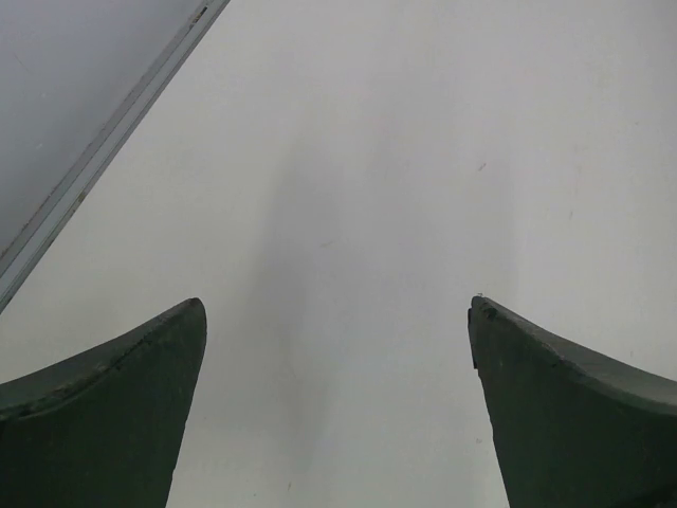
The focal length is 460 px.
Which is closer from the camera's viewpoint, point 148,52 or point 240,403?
point 240,403

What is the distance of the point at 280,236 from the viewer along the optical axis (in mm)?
279

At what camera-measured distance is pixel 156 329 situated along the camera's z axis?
0.363ft

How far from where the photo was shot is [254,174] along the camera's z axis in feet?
1.01

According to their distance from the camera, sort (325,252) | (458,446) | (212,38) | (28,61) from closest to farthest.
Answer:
(458,446), (325,252), (28,61), (212,38)

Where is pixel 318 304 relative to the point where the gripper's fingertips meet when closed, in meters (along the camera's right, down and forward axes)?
(-0.010, 0.010, 0.104)

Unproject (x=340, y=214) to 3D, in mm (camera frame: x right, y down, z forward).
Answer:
(1, -25, 285)

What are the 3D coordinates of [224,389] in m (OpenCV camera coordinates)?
(-0.058, 0.069, 0.231)

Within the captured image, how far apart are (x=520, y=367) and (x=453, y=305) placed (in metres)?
0.14

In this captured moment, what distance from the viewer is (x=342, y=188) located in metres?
0.30

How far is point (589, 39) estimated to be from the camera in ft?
1.20

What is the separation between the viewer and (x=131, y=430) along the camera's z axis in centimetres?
9.4

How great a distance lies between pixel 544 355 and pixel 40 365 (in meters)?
0.26

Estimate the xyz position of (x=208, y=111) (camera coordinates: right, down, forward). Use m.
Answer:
(-0.098, -0.108, 0.345)

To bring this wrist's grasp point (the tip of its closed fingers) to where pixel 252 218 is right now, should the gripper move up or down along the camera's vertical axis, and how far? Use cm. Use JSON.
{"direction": "up", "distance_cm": 4.1}

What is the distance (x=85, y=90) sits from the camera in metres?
0.36

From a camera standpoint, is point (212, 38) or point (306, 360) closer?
point (306, 360)

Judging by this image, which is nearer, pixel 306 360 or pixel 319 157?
pixel 306 360

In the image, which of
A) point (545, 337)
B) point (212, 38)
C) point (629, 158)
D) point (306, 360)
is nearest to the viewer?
point (545, 337)

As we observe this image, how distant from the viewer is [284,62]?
37.0cm

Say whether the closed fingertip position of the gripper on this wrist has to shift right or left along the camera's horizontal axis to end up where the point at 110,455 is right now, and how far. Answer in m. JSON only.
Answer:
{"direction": "left", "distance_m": 0.042}

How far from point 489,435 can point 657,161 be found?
0.708 ft

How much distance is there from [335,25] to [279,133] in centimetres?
13.6

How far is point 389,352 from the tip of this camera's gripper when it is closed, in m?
0.10

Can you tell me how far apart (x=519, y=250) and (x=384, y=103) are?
150 mm

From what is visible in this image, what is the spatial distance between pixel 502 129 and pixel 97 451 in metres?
0.31

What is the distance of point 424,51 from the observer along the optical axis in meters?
0.37
